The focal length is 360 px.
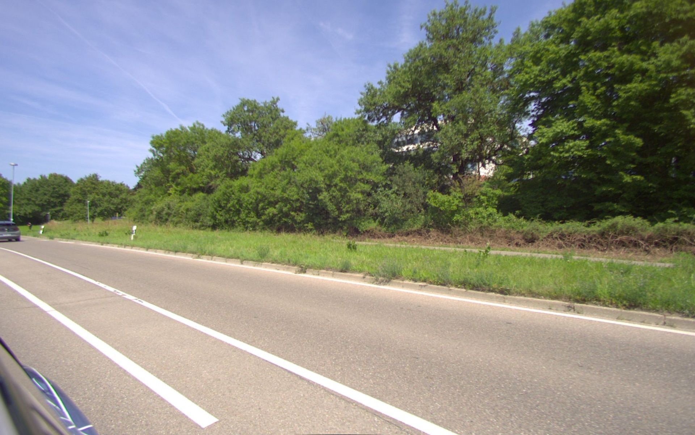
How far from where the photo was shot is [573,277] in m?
6.24

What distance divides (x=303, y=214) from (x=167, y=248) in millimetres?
7096

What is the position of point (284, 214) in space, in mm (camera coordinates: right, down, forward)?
(-3332, -104, 20864)

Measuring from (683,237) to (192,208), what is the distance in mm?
31747

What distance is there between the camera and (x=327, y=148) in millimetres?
20160

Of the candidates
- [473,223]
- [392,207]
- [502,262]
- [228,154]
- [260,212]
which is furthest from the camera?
[228,154]

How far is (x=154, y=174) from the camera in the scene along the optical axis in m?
40.8

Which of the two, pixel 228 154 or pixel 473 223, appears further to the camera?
pixel 228 154

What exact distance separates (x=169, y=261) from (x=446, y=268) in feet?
33.8

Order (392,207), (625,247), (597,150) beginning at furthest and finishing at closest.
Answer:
(392,207) > (597,150) > (625,247)

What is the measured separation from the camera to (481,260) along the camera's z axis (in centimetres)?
835

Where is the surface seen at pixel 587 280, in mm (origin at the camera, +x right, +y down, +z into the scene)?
(4050, 1030, 5965)

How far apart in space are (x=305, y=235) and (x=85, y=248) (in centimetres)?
1264

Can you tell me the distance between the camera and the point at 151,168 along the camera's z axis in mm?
42117

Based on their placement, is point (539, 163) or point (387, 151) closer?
point (539, 163)

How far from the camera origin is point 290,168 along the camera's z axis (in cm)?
2249

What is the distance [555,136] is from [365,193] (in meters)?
8.42

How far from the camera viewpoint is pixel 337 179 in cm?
1729

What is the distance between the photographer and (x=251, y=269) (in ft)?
34.6

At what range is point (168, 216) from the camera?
3576cm

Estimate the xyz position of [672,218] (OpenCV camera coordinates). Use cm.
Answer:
(874, 4, 954)

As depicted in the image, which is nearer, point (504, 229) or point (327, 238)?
point (504, 229)

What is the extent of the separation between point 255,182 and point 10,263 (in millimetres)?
12848
